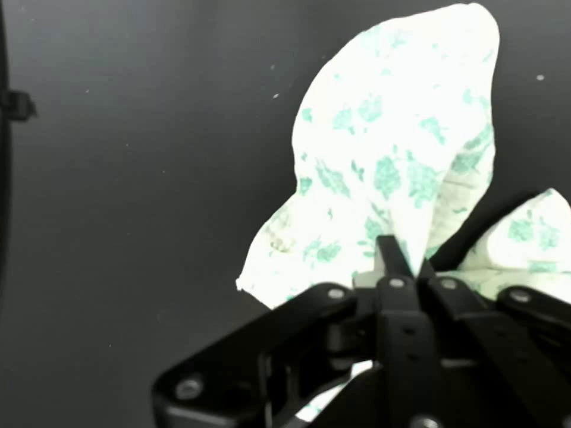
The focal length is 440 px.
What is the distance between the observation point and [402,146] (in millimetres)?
161

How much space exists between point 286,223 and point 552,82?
0.141m

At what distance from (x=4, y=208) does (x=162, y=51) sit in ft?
0.422

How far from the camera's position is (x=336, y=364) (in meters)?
0.122

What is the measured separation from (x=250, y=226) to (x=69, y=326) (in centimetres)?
13.5

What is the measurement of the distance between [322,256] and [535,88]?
0.409ft

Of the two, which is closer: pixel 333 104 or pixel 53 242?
pixel 333 104

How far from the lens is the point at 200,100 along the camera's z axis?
21.8cm

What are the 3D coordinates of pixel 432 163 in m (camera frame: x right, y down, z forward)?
(0.054, -0.019, 0.158)

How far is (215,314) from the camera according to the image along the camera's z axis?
0.259 metres

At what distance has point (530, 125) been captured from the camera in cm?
19.7

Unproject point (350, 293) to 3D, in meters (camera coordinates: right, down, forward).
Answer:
(0.018, 0.022, 0.121)

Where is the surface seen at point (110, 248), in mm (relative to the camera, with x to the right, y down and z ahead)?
(-98, 20, 254)

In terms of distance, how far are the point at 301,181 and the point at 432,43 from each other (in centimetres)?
8.3

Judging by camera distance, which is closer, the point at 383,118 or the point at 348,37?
the point at 383,118

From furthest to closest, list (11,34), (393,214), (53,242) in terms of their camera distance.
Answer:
1. (53,242)
2. (11,34)
3. (393,214)

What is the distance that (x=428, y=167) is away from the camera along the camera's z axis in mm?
158

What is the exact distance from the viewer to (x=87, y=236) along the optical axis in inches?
9.98

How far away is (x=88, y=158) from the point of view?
23.7 cm

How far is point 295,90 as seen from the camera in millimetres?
208

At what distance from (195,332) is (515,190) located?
7.67 inches

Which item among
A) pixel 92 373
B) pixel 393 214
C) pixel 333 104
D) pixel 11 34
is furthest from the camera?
pixel 92 373

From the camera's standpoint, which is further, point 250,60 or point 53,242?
point 53,242
